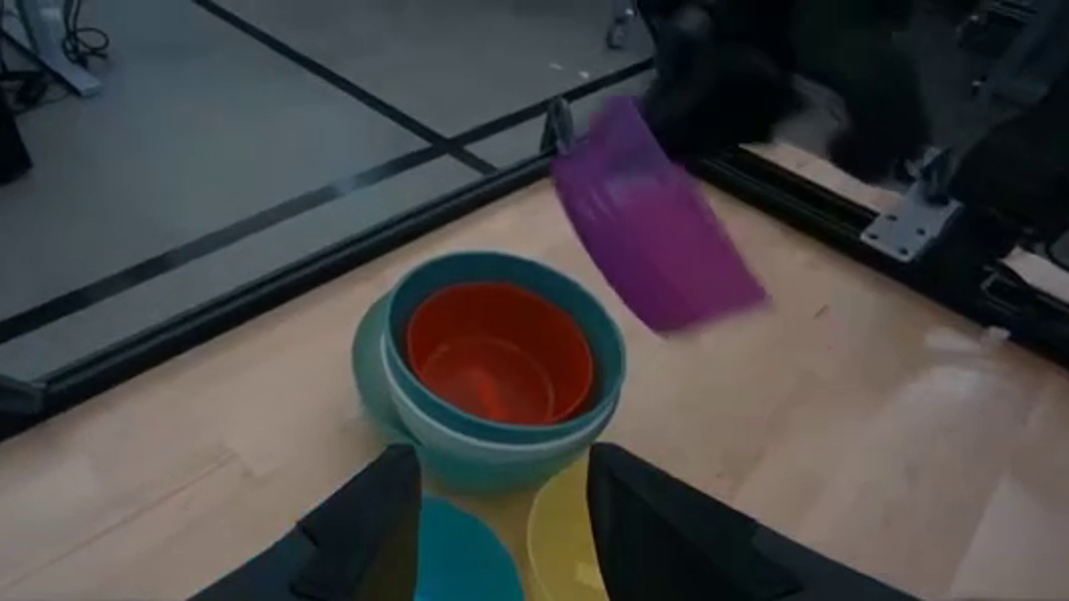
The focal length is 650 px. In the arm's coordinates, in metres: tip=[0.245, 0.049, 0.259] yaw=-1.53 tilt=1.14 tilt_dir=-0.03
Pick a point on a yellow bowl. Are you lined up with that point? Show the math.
Yellow bowl: at (572, 600)
Where the gripper would land if lowered vertically: below the picture
Error right in the picture ~ 0.102 m
Error up in the picture ~ 0.106 m
Picture right, in the arm's axes = (cos(yaw), sin(yaw)) = (cos(-1.53), sin(-1.53)) = (0.041, -0.999)
Picture up, in the arm's axes = (-sin(yaw), cos(yaw)) = (0.999, 0.041)
Move = error right * picture right + error up * picture up = 0.102 * (0.041, -0.999) + 0.106 * (0.999, 0.041) = (0.110, -0.098) m
Goal = tip + move = (0.245, 0.049) + (0.110, -0.098) = (0.355, -0.049) m
Length of the move = sqrt(0.110**2 + (-0.098)**2) = 0.147 m
Lined up (within 0.02 m)? 0.147 >= 0.02, so no
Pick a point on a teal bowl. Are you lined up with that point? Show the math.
Teal bowl: at (466, 267)
Where the gripper would land if lowered vertically: below the picture
Error right in the picture ~ 0.026 m
Error up in the picture ~ 0.287 m
Picture right, in the arm's axes = (cos(yaw), sin(yaw)) = (cos(-1.53), sin(-1.53)) = (0.041, -0.999)
Picture up, in the arm's axes = (-sin(yaw), cos(yaw)) = (0.999, 0.041)
Move = error right * picture right + error up * picture up = 0.026 * (0.041, -0.999) + 0.287 * (0.999, 0.041) = (0.288, -0.014) m
Goal = tip + move = (0.245, 0.049) + (0.288, -0.014) = (0.533, 0.035) m
Length of the move = sqrt(0.288**2 + (-0.014)**2) = 0.288 m
Lined up (within 0.02 m)? 0.288 >= 0.02, so no
